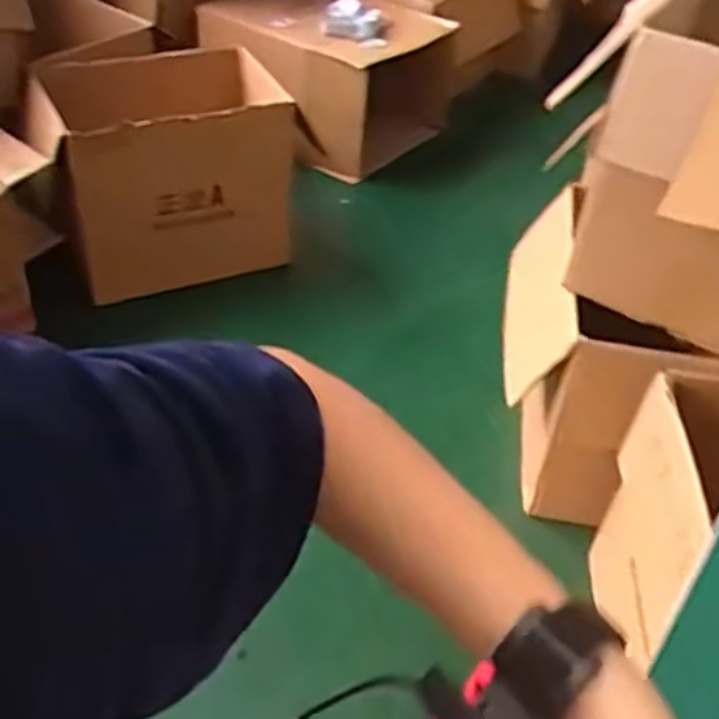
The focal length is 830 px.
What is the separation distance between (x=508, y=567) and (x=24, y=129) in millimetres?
1500

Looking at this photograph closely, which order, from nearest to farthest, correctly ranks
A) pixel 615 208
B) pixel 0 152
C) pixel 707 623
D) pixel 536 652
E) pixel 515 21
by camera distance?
pixel 536 652 < pixel 707 623 < pixel 615 208 < pixel 0 152 < pixel 515 21

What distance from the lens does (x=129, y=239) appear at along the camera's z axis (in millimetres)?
1763

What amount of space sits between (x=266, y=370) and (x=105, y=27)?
81.12 inches

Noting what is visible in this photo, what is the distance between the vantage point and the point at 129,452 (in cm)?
28.6

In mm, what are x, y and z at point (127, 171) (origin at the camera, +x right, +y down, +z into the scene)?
(-450, -364, 1625)

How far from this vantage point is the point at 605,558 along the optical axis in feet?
3.83

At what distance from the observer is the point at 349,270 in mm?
1828

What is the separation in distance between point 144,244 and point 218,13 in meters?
0.75

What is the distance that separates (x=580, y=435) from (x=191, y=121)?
0.94m

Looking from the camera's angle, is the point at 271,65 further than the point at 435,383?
Yes

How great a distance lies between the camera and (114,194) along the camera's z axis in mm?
1657

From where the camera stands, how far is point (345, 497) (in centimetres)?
37.3

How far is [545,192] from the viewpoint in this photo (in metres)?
1.80

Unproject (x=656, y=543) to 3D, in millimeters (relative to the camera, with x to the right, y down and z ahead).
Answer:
(398, 246, 1114)

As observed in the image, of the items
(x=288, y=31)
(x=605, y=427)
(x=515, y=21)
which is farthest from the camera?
(x=515, y=21)

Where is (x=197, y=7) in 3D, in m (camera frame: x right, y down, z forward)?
(-0.417, -0.910, 2.163)

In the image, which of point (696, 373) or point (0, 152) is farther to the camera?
point (0, 152)

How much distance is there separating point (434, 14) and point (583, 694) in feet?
7.29

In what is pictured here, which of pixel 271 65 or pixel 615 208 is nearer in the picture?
pixel 615 208

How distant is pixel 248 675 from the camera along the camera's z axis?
4.212 feet

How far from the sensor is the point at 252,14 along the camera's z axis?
2.17m

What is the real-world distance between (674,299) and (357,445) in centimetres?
97.2
